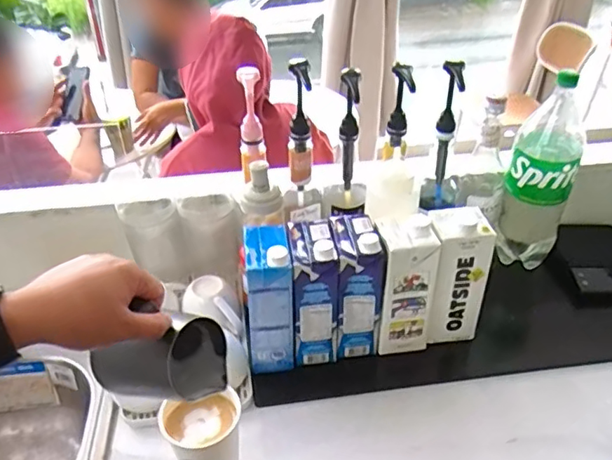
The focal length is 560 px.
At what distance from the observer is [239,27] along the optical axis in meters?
1.133

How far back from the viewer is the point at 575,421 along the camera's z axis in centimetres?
73.5

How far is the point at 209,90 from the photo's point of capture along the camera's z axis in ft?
3.862

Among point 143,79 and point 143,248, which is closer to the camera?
point 143,248

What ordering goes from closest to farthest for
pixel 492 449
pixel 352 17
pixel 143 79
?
pixel 492 449 < pixel 143 79 < pixel 352 17

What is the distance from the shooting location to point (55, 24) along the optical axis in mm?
1897

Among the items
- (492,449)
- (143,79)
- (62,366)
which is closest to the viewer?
(492,449)

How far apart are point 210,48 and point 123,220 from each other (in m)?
0.546

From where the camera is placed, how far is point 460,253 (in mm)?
749

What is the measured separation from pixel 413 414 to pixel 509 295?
0.357m

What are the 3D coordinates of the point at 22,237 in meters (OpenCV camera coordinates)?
(-0.449, 0.011, 0.897)

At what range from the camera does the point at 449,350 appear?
854mm

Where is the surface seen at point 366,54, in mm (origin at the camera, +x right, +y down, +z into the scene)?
(258, -740, 2362)

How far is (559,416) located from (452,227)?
28.6 cm

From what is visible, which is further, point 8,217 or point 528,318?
point 528,318

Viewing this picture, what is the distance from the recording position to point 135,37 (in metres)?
1.863

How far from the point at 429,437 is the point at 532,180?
0.413m

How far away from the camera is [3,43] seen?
4.226ft

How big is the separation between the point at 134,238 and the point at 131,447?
12.08 inches

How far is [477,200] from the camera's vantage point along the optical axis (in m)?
0.907

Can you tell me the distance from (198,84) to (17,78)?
54.8 cm

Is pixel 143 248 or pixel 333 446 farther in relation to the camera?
pixel 143 248

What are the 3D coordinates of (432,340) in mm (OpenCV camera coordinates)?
(189, 164, 835)
